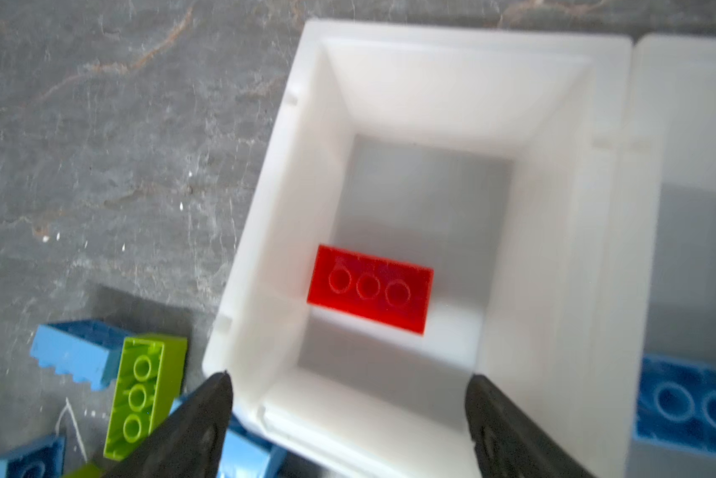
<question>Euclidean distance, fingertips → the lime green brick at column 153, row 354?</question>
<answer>15.6 centimetres</answer>
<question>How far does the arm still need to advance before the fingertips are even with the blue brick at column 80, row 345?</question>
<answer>6.7 centimetres</answer>
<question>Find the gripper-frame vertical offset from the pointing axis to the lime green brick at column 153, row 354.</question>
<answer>down by 6.4 centimetres</answer>
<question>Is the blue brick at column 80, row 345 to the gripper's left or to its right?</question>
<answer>left</answer>
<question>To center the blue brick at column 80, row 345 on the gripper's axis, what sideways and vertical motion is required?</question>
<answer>left by 16.9 centimetres; down by 5.6 centimetres</answer>
